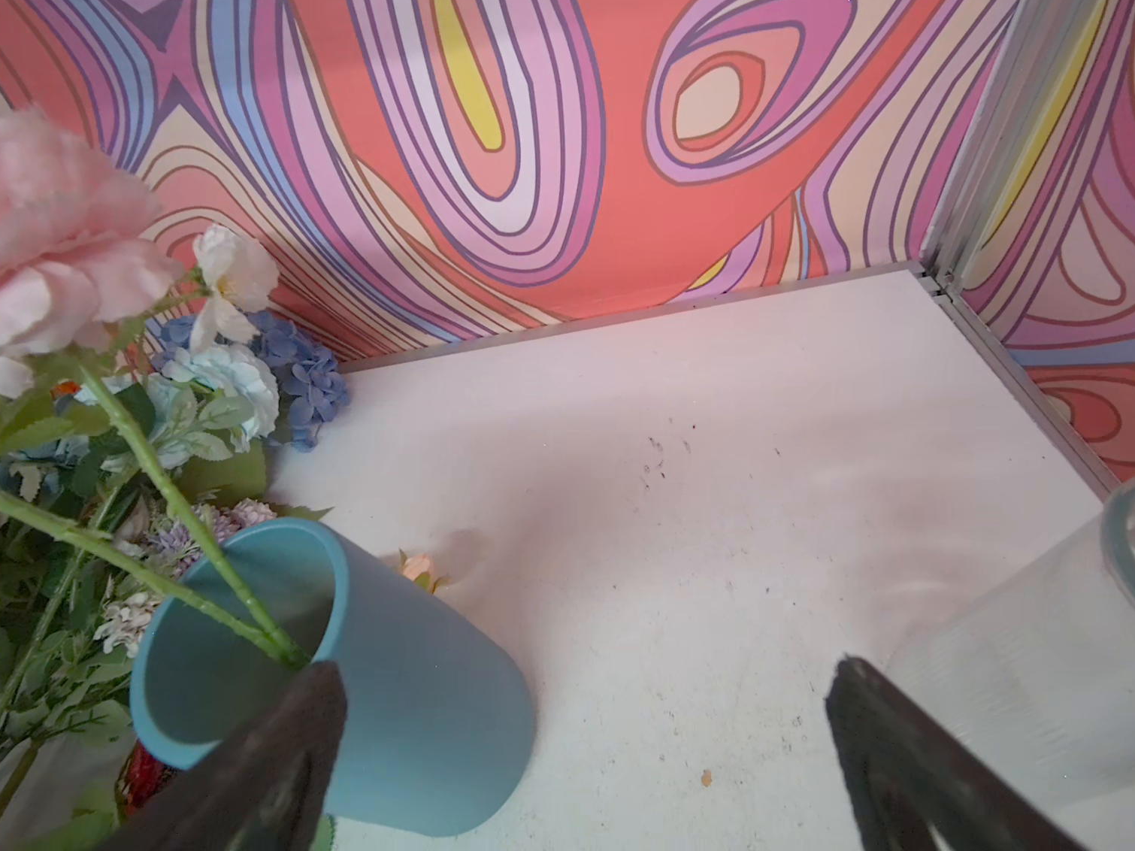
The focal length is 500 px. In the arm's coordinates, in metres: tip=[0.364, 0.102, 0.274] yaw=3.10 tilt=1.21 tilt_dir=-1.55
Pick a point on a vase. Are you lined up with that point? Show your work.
Vase: at (361, 691)
Where the gripper would land if lowered vertically: (650, 819)
Error right in the image ≈ -0.083 m
Error up in the image ≈ 0.019 m
Image right, in the arm's axes = (cos(yaw), sin(yaw)) = (cos(3.10), sin(3.10)) = (-0.999, 0.042)
Image up, in the arm's axes = (-sin(yaw), cos(yaw)) = (-0.042, -0.999)
Move = error right * image right + error up * image up = -0.083 * (-0.999, 0.042) + 0.019 * (-0.042, -0.999) = (0.082, -0.022) m
New position = tip + move = (0.364, 0.102) + (0.082, -0.022) = (0.446, 0.080) m
Distance to move = sqrt(0.082^2 + (-0.022)^2) = 0.085 m
Lined up (within 0.02 m)? 0.085 >= 0.02, so no
